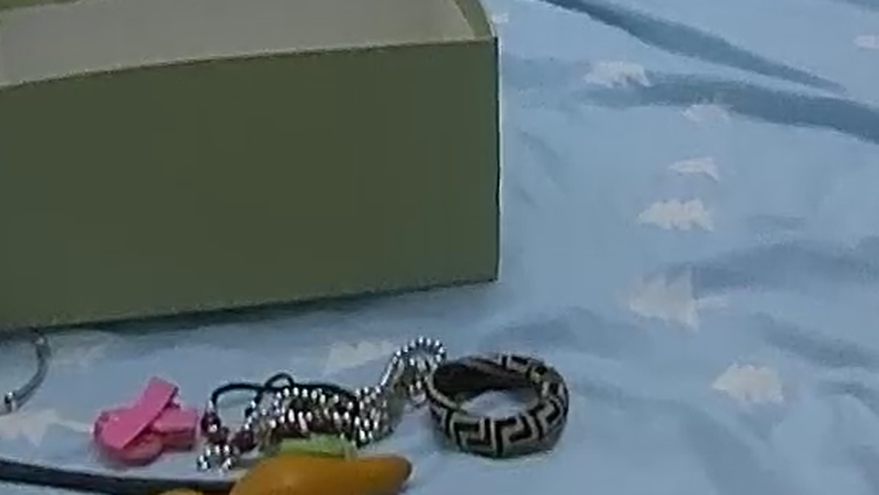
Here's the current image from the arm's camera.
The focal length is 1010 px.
**Please identify which of the jewelry at <520, 433> and the green box is nearest the camera.
Options: the green box | the jewelry**
the jewelry

**the jewelry at <520, 433>, width
Options: 48 mm | 87 mm**
48 mm

